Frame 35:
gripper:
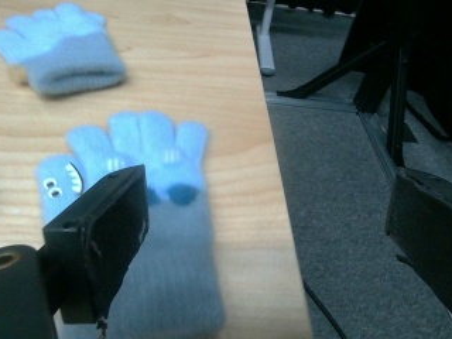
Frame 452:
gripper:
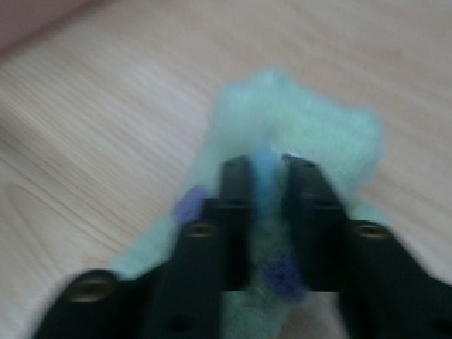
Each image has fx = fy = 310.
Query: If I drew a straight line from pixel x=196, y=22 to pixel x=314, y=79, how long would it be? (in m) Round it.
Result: ~0.1 m.
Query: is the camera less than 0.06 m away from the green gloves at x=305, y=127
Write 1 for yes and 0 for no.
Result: 0
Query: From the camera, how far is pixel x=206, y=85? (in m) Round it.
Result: ~0.2 m.
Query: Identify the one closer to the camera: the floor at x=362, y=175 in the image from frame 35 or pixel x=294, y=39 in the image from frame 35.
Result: The floor at x=362, y=175 in the image from frame 35.
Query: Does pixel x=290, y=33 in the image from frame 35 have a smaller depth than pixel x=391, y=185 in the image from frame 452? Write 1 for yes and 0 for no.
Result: 0
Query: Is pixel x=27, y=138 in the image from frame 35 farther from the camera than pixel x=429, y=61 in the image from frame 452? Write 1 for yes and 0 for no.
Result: 0
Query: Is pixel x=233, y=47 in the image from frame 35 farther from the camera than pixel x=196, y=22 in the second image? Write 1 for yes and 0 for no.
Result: 1
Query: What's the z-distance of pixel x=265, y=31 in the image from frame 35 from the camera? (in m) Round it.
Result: ~1.6 m.
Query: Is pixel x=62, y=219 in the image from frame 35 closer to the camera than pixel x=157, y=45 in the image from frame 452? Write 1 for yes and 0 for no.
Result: 1
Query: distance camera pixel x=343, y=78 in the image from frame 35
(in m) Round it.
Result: ~1.4 m.
